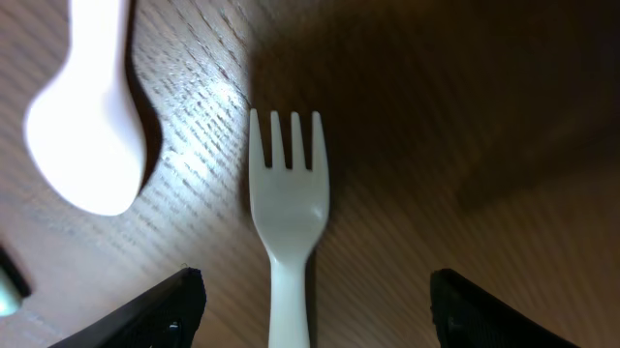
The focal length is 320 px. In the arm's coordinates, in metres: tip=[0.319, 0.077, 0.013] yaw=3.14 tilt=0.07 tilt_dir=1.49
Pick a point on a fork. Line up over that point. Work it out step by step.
Fork: pixel (289, 191)
Going straight down, the gripper lands at: (310, 239)
Gap right in the image ≈ -0.007 m
Gap up in the image ≈ 0.019 m
Image right, in the arm's axes = (cos(yaw), sin(yaw)) = (cos(3.14), sin(3.14)) = (-1.000, 0.002)
Image up, in the arm's axes = (-sin(yaw), cos(yaw)) = (-0.002, -1.000)
Move = gap right · image right + gap up · image up = -0.007 · (-1.000, 0.002) + 0.019 · (-0.002, -1.000) = (0.007, -0.019) m
Target = tip + move = (0.319, 0.077) + (0.007, -0.019) = (0.326, 0.058) m
Length of the move = √(0.007² + (-0.019)²) = 0.02025 m
Lined up already (within 0.02 m)? 0.02025 ≥ 0.02, so no
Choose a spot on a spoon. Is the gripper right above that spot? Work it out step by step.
Spoon: pixel (82, 126)
Going straight down, the gripper lands at: (310, 239)
Gap right in the image ≈ -0.069 m
Gap up in the image ≈ 0.042 m
Image right, in the arm's axes = (cos(yaw), sin(yaw)) = (cos(3.14), sin(3.14)) = (-1.000, 0.002)
Image up, in the arm's axes = (-sin(yaw), cos(yaw)) = (-0.002, -1.000)
Move = gap right · image right + gap up · image up = -0.069 · (-1.000, 0.002) + 0.042 · (-0.002, -1.000) = (0.069, -0.042) m
Target = tip + move = (0.319, 0.077) + (0.069, -0.042) = (0.388, 0.035) m
Length of the move = √(0.069² + (-0.042)²) = 0.081 m
Lined up (within 0.02 m)? 0.081 ≥ 0.02, so no
